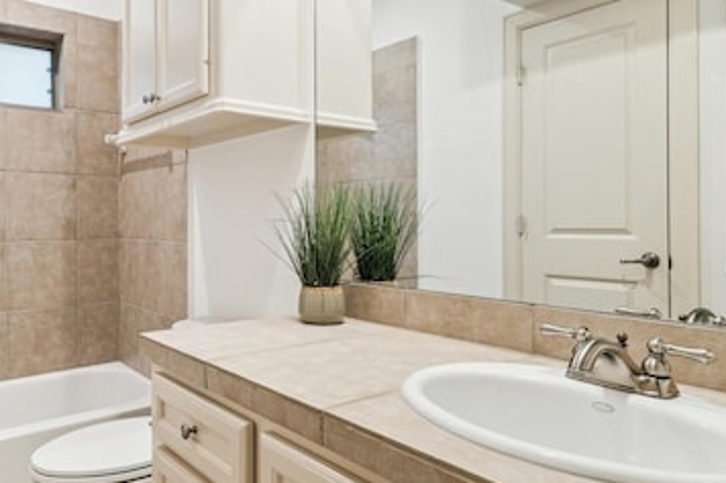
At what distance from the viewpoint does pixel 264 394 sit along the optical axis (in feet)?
2.82

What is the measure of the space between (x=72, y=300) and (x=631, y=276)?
250cm

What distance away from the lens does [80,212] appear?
102 inches

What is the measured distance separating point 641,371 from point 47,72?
2861 millimetres

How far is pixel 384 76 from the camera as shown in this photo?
149 centimetres

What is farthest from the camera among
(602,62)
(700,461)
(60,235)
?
(60,235)

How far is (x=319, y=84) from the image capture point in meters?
1.59

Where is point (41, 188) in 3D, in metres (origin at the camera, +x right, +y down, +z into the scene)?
(-1.63, -0.27, 2.45)

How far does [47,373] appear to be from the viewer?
2.49 m

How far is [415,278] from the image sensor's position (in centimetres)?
143

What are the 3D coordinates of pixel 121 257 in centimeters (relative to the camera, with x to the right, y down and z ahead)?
(-133, 9, 274)

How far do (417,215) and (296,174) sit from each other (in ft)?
1.35

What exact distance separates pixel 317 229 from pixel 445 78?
1.63ft

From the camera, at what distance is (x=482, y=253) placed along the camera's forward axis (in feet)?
4.25

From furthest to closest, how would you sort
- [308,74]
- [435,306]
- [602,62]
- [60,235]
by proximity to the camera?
[60,235], [308,74], [435,306], [602,62]

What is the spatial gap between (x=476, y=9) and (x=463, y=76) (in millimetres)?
150

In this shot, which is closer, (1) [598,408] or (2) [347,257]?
(1) [598,408]

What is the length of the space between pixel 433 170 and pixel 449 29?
1.12ft

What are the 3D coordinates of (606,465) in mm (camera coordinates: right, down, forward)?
(236, 226, 612)

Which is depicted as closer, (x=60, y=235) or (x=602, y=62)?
(x=602, y=62)

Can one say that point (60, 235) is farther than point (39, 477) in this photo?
Yes

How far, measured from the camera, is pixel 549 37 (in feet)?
3.86

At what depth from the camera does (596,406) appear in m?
0.92
